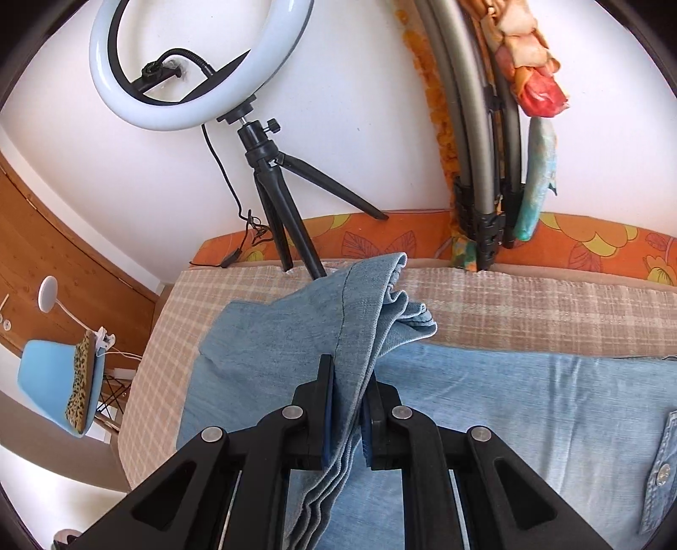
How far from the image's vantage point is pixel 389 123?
0.216 metres

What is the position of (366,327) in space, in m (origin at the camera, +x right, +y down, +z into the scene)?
(0.011, 0.015, 0.111)

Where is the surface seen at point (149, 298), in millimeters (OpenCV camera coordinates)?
(-1300, 42, 1453)

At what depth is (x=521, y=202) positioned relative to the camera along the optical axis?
6.54 inches

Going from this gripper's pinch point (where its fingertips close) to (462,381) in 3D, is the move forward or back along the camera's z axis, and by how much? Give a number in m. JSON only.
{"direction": "forward", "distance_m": 0.043}

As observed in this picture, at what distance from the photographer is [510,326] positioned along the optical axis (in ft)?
0.630

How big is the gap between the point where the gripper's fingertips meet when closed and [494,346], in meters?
0.144

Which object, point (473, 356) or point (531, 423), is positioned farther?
point (473, 356)

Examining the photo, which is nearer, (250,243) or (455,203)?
(455,203)

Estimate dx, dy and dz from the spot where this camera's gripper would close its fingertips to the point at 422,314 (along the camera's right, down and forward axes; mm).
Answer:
(47, -23, 17)

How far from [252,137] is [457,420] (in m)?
0.291

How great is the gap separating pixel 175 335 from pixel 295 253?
1.004 ft

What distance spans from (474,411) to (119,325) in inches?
67.10

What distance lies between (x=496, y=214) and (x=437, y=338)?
0.392 feet

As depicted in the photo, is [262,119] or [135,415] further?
[135,415]

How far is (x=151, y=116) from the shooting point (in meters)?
0.167

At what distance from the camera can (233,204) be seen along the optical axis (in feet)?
1.413

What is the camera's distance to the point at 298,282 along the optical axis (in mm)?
329

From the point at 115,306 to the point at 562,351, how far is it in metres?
1.827

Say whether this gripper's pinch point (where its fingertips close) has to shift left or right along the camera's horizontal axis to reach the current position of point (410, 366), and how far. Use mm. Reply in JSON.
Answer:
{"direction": "right", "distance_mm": 54}

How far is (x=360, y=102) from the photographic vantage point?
8.07 inches

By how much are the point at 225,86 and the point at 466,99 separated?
187mm

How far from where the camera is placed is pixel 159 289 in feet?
5.001

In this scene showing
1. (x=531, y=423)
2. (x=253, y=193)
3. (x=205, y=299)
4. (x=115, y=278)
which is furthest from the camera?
(x=115, y=278)

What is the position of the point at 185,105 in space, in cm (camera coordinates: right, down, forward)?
(-14.2, -17.1, 16.4)

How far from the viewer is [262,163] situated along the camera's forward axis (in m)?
0.219

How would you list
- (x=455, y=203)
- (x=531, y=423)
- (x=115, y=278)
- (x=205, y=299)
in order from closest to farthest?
(x=531, y=423)
(x=455, y=203)
(x=205, y=299)
(x=115, y=278)
